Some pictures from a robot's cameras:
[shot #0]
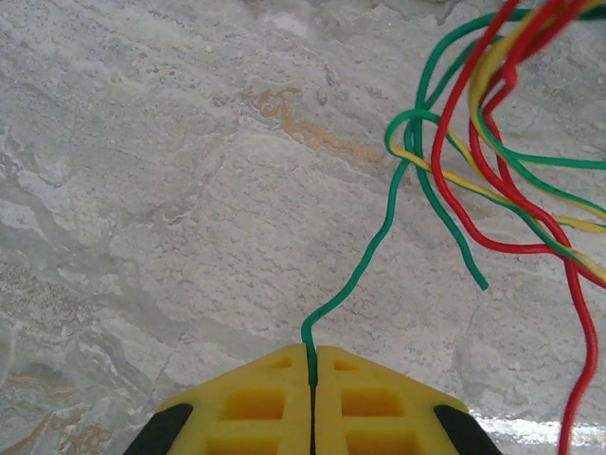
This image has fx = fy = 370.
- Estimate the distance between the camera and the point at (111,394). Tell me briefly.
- Around 17 cm.
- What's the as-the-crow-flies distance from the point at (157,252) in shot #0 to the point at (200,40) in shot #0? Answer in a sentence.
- That's roughly 10 cm.
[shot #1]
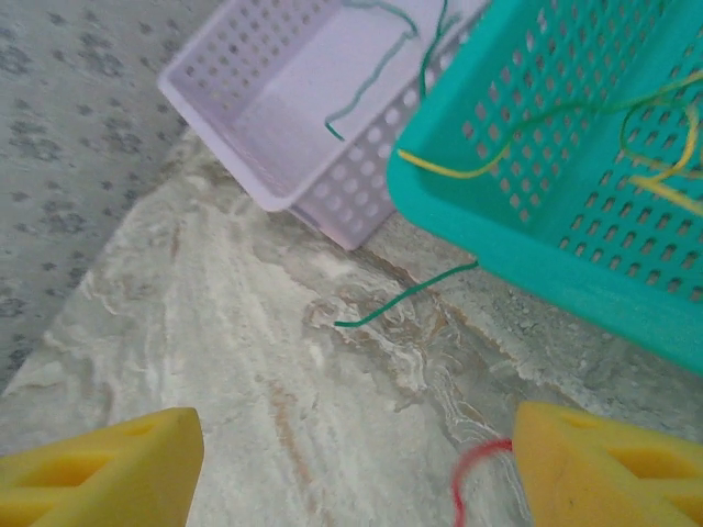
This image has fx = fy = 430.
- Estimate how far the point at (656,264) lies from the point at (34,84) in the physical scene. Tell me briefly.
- About 55 cm, straight-line.
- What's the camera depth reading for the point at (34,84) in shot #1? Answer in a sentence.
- It's roughly 43 cm from the lens.
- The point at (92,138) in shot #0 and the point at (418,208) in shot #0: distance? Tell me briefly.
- Estimated: 16 cm.
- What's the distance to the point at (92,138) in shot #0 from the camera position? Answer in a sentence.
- I'd say 18 cm.
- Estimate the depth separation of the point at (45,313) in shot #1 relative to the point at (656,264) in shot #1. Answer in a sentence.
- Depth difference is 31 cm.
